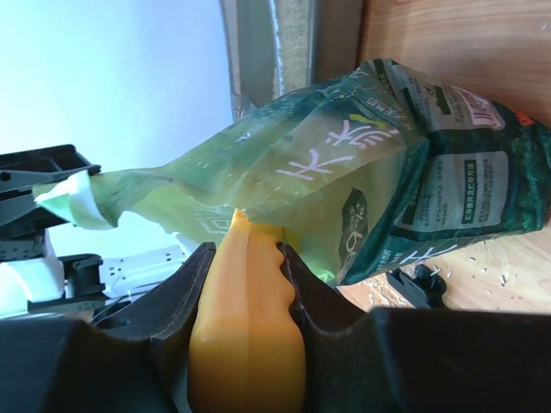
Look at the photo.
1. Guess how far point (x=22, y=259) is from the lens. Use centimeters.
Roughly 43.4 centimeters from the viewpoint.
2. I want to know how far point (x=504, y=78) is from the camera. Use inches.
Roughly 9.9 inches from the viewpoint.
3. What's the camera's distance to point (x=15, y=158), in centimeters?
I'd estimate 31.1 centimeters.
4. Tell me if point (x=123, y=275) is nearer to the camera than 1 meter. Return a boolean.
true
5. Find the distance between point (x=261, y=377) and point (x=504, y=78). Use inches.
Somewhere around 10.4 inches.
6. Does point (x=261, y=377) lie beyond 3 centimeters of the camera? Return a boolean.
true
